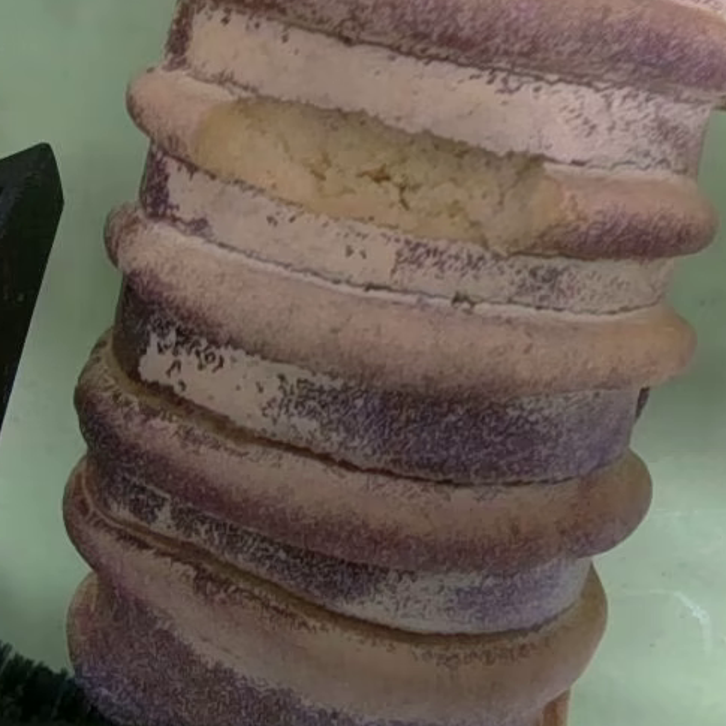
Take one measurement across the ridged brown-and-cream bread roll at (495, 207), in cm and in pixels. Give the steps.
Physical span ≈ 6.0 cm
Edge pixels: (148, 144), (705, 245)
Span in pixels = √((705 − 148)² + (245 − 144)²) = 566 px
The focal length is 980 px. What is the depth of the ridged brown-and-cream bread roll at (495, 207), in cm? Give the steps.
Distance = focal length × physical span / span in pixels = 980 × 6.0 / 566 = 10.4 cm
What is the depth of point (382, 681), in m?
0.102
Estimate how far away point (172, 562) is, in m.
0.108
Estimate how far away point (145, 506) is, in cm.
11.0
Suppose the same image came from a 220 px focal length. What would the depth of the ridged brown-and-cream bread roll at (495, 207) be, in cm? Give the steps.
Distance = focal length × physical span / span in pixels = 220 × 6.0 / 566 = 2.3 cm
